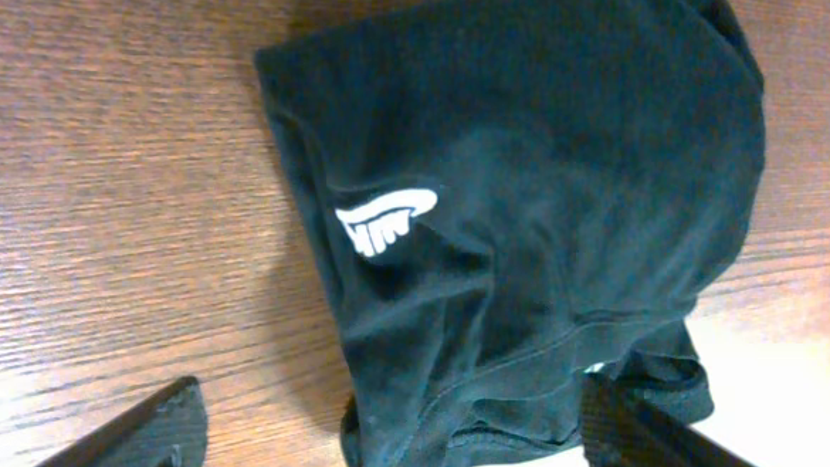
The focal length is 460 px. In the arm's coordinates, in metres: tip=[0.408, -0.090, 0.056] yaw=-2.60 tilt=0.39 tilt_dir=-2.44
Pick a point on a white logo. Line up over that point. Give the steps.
White logo: at (376, 222)
Going straight down, the gripper lands at: (333, 294)
Gap right in the picture ≈ 0.010 m
Gap up in the picture ≈ 0.024 m
Picture right, in the arm's axes = (cos(yaw), sin(yaw)) = (cos(-2.60), sin(-2.60)) = (-0.857, -0.516)
Picture up, in the arm's axes = (-sin(yaw), cos(yaw)) = (0.516, -0.857)
Move = gap right × picture right + gap up × picture up = 0.010 × (-0.857, -0.516) + 0.024 × (0.516, -0.857) = (0.004, -0.026) m
New position = tip + move = (0.408, -0.090) + (0.004, -0.026) = (0.412, -0.116) m
Length of the move = √(0.004² + (-0.026)²) = 0.026 m
Lined up before the move (within 0.02 m)? 0.026 ≥ 0.02, so no
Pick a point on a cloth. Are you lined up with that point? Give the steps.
Cloth: at (515, 124)
Going straight down, the gripper lands at: (333, 294)
Gap right in the picture ≈ 0.047 m
Gap up in the picture ≈ 0.049 m
Picture right, in the arm's axes = (cos(yaw), sin(yaw)) = (cos(-2.60), sin(-2.60)) = (-0.857, -0.516)
Picture up, in the arm's axes = (-sin(yaw), cos(yaw)) = (0.516, -0.857)
Move = gap right × picture right + gap up × picture up = 0.047 × (-0.857, -0.516) + 0.049 × (0.516, -0.857) = (-0.015, -0.066) m
New position = tip + move = (0.408, -0.090) + (-0.015, -0.066) = (0.393, -0.156) m
Length of the move = √((-0.015)² + (-0.066)²) = 0.068 m
Lined up (within 0.02 m)? 0.068 ≥ 0.02, so no
